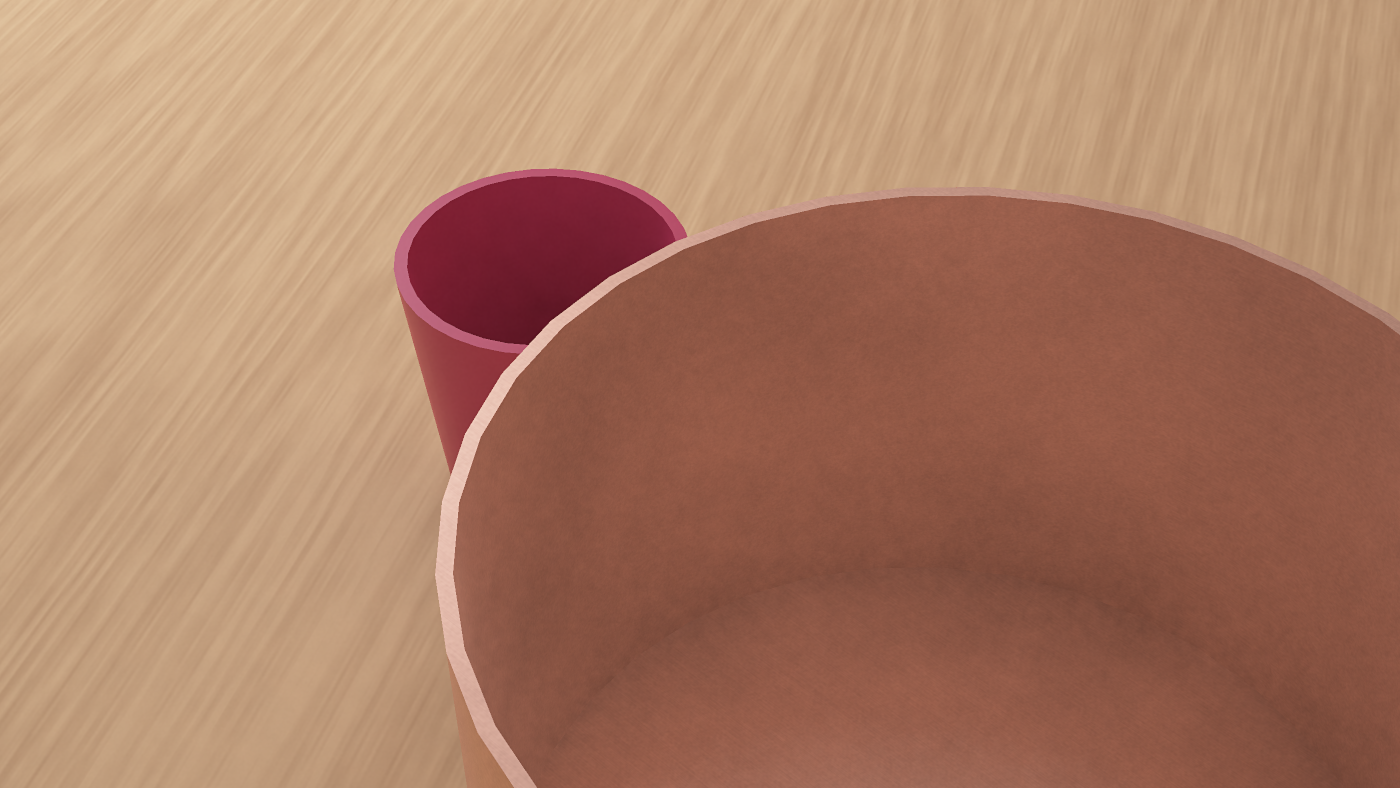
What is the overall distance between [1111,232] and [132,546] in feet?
0.826

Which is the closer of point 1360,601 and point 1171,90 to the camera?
point 1360,601

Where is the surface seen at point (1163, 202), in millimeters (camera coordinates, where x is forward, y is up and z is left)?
(611, 58, -141)

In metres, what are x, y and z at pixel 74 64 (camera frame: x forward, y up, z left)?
(0.660, 0.108, 0.205)

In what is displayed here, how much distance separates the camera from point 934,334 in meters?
0.445

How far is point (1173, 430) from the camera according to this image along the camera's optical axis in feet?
1.458

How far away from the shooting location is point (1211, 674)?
18.48 inches

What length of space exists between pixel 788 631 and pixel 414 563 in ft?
0.312

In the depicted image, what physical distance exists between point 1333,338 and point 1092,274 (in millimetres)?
52

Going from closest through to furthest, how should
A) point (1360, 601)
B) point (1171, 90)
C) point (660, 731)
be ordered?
1. point (1360, 601)
2. point (660, 731)
3. point (1171, 90)

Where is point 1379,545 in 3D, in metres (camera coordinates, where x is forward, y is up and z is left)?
(0.414, -0.031, -0.140)

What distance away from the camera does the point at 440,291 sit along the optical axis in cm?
47.8

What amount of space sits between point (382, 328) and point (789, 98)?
165 mm

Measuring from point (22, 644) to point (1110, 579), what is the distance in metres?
0.259

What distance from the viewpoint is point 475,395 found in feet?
1.470

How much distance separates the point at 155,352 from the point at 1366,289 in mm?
344

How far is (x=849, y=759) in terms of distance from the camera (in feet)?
1.477

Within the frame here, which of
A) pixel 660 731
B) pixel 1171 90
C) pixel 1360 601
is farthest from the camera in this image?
pixel 1171 90

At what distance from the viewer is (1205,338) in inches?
16.77

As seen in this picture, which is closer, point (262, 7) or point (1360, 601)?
point (1360, 601)

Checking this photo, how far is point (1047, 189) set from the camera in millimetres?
615

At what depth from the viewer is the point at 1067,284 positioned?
432mm
